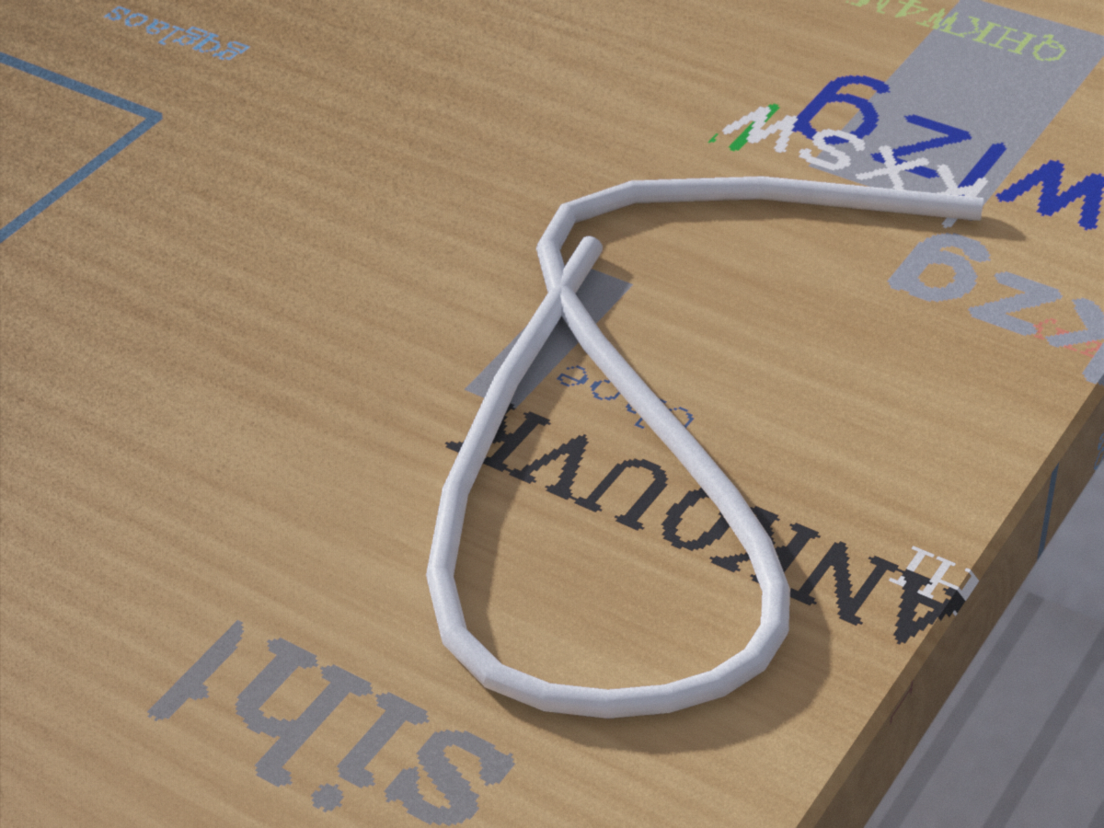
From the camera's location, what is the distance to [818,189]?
0.48 meters

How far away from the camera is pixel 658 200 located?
0.48 metres

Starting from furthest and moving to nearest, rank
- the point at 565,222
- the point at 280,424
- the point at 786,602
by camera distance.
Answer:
the point at 565,222, the point at 280,424, the point at 786,602

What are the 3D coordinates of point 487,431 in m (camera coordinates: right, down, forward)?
(-0.013, 0.003, 0.425)

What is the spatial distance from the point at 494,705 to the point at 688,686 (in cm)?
3.5

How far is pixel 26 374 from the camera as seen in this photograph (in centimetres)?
45.0

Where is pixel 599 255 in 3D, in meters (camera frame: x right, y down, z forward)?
(0.011, -0.035, 0.469)

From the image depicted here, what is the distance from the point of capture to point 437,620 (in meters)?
0.39

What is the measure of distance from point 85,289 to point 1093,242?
22.4 cm

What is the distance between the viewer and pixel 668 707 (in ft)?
1.23

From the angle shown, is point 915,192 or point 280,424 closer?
point 280,424

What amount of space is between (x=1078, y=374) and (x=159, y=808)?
8.08 inches

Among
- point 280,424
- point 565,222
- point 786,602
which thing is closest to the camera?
point 786,602

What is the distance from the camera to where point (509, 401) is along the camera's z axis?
1.425ft

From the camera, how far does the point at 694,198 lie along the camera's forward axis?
0.48 meters

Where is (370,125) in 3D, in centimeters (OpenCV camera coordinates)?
(-4.4, -7.0, 51.2)

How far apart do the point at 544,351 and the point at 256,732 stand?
11.3cm

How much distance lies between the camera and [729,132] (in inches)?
19.86

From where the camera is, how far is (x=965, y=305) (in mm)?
455

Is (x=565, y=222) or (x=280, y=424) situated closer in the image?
(x=280, y=424)

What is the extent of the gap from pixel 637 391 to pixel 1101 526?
1063 mm

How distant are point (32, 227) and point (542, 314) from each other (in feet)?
0.41
